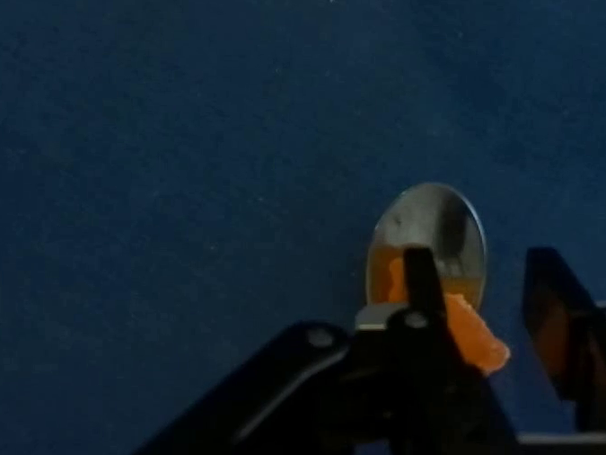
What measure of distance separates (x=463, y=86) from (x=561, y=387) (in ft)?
0.297

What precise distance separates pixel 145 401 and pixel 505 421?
13.0cm

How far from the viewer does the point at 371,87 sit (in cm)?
19.1

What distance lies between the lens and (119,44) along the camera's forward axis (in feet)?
0.653

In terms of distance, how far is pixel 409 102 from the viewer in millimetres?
190

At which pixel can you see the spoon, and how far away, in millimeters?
[425,218], 186 millimeters

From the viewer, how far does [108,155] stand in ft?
0.651

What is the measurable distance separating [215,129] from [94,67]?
4.0 centimetres

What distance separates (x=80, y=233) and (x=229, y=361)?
0.187 ft

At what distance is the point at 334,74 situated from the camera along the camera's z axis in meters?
0.192

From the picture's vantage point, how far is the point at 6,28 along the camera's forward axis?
20.2 cm

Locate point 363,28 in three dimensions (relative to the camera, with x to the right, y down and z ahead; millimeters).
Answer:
(18, -59, 192)

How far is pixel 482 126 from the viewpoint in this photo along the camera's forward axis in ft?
0.616

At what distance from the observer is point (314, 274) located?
19.2 cm

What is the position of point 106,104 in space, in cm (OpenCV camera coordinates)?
(-5.7, -3.6, 19.9)
